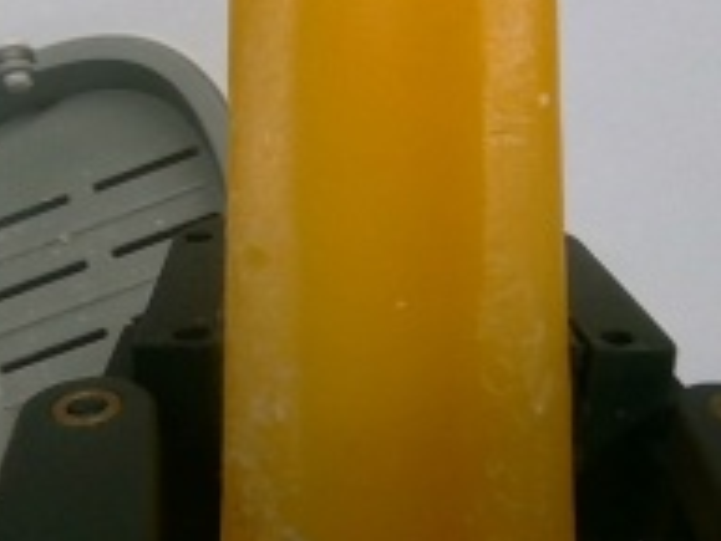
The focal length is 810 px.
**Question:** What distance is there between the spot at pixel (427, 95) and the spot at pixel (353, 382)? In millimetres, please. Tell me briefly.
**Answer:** 28 millimetres or so.

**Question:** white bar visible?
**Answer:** No

